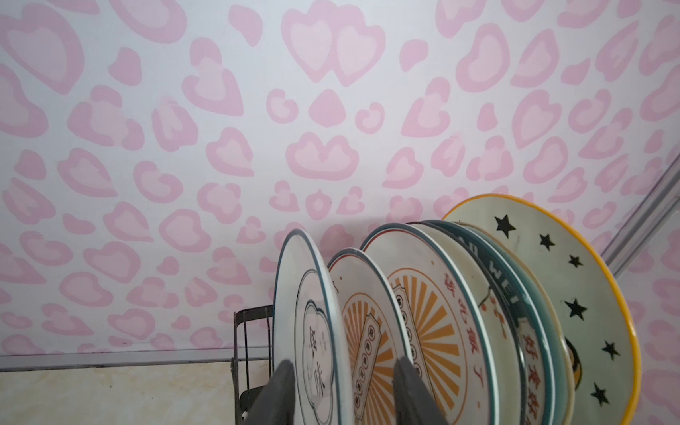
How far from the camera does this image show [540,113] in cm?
38.9

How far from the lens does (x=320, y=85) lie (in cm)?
33.9

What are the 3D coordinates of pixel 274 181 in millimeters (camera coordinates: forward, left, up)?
(388, 94, 41)

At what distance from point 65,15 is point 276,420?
40.9 cm

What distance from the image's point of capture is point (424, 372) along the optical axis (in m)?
0.219

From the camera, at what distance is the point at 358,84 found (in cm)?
34.4

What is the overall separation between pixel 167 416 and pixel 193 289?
0.596 feet

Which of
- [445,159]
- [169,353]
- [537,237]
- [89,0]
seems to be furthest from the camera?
[169,353]

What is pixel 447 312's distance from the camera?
19.9 centimetres

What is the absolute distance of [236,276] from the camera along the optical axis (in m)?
0.453

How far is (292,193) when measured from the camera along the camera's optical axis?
40.0 cm

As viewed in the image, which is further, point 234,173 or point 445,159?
point 445,159

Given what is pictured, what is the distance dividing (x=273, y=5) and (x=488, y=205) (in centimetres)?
30.3

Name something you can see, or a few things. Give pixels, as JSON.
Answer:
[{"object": "end plate", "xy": [306, 279]}]

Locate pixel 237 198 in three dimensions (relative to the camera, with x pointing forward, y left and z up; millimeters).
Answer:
(391, 149, 18)

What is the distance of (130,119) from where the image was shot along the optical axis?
1.073 ft

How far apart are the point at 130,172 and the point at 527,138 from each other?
563mm

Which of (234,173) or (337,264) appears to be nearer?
(337,264)
